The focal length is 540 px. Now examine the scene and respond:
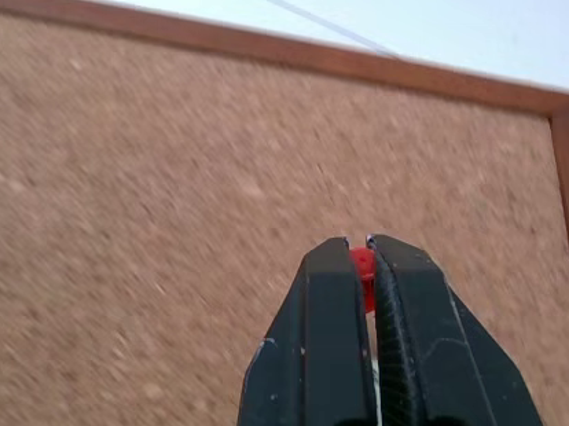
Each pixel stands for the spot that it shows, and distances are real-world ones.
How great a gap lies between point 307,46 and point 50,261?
0.395ft

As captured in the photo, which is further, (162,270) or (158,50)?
(158,50)

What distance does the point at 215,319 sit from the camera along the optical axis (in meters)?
0.13

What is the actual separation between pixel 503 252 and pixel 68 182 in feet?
0.41

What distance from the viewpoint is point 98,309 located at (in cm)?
13.0

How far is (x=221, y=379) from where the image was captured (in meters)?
0.12

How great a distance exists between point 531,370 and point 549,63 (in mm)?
158

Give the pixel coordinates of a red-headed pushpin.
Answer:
(358,264)

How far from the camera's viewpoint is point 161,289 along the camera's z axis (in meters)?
0.14

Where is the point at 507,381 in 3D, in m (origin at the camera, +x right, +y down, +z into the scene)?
(0.026, 0.020, 0.063)

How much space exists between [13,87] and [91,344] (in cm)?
10.1

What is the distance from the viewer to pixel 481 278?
144mm

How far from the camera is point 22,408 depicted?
115mm

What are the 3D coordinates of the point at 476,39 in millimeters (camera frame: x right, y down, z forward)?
(87, -79, 241)

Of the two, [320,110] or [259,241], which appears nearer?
[259,241]

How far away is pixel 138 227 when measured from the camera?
0.15 metres

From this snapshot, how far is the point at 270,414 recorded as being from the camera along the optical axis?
0.06m

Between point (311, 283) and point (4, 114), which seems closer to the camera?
point (311, 283)
